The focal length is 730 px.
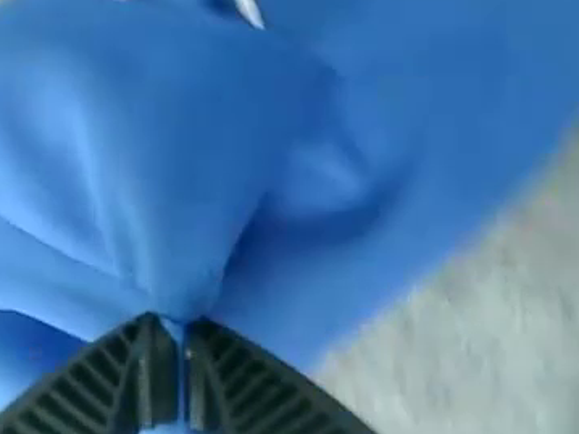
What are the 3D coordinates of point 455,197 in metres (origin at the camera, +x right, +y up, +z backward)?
(0.047, 0.006, -0.213)

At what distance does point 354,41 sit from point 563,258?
3.98 inches

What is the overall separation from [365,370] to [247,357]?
0.485 ft

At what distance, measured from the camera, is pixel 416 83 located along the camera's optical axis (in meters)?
0.208

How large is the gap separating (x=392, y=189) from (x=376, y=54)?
1.51 inches

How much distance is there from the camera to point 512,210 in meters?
0.243

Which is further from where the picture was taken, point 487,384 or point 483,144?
point 487,384

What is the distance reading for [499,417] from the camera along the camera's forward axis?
256mm

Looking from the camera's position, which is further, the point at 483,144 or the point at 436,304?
the point at 436,304

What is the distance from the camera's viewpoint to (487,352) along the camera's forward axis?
253mm

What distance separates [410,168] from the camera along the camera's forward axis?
20.8cm

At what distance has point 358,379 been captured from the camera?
259 mm

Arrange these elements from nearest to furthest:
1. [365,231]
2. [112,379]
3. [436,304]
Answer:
1. [112,379]
2. [365,231]
3. [436,304]

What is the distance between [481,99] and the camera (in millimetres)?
212

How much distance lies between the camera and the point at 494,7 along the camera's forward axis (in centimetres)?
20.9

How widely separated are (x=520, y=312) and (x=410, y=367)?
40mm

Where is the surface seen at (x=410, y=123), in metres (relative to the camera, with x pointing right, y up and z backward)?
(0.034, 0.026, -0.208)

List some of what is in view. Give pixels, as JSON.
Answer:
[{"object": "blue shirt", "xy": [189, 173]}]
